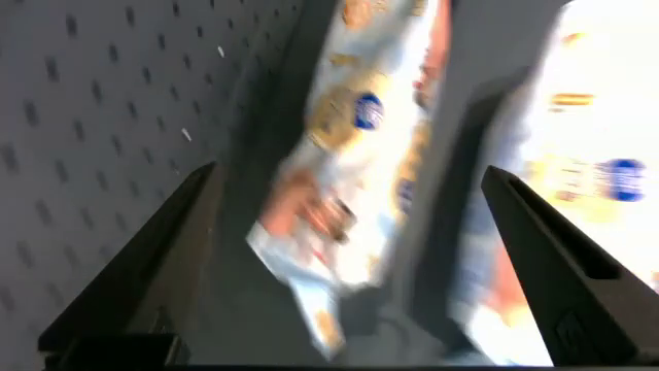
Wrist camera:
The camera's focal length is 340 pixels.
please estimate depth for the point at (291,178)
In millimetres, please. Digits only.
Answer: 218
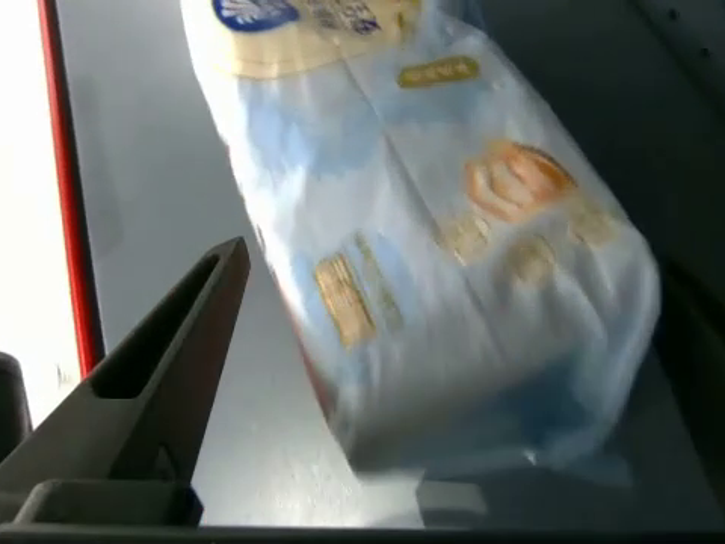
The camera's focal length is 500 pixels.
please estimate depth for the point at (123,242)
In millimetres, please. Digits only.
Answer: 251
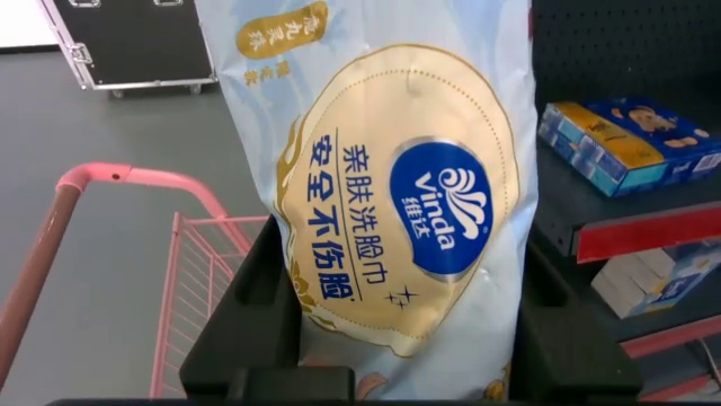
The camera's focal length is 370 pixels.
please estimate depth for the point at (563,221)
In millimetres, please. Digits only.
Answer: 429
